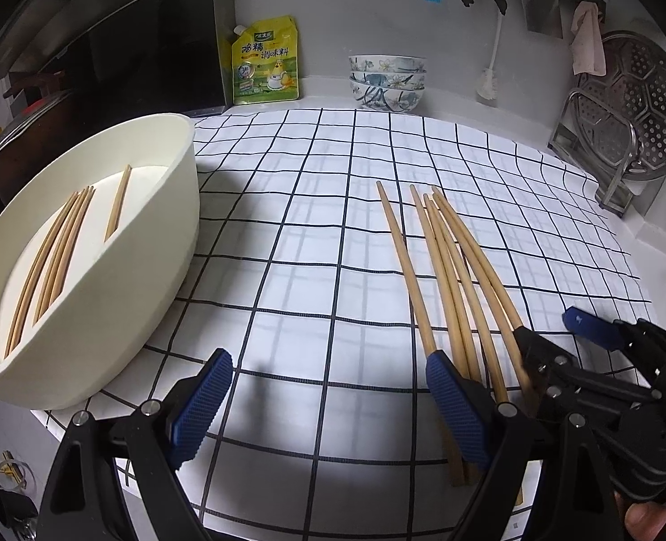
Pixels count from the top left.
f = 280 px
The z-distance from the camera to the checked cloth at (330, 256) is 7.3 inches.
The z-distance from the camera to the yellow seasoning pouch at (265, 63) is 15.2 inches.
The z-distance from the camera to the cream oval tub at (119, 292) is 3.7 inches.
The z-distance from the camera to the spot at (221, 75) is 14.2 inches.
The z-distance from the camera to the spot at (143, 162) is 9.0 inches.
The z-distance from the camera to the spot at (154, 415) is 2.4 inches.
